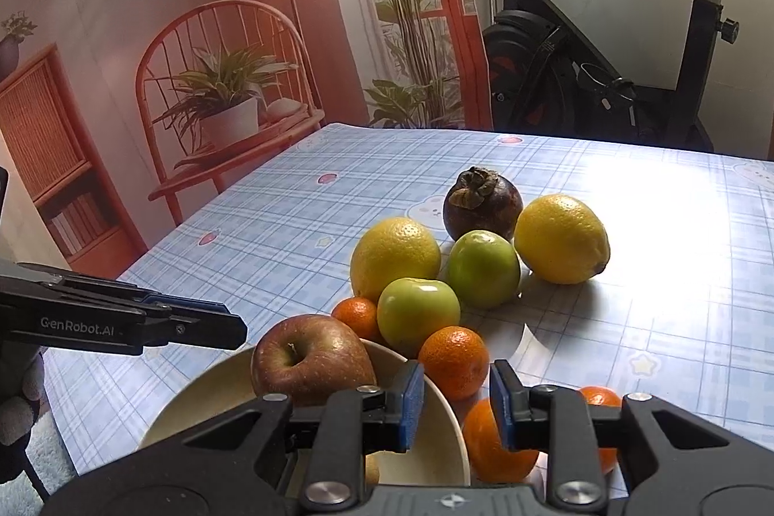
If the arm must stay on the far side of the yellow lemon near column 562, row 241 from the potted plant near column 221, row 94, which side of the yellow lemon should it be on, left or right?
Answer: Right
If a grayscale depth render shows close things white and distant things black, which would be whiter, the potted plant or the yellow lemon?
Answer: The yellow lemon
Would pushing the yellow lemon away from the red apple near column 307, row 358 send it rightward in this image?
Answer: Yes
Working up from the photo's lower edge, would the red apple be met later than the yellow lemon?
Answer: No
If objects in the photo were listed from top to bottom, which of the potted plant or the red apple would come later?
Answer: The red apple
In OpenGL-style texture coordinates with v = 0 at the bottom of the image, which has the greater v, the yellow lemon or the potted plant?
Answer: The potted plant
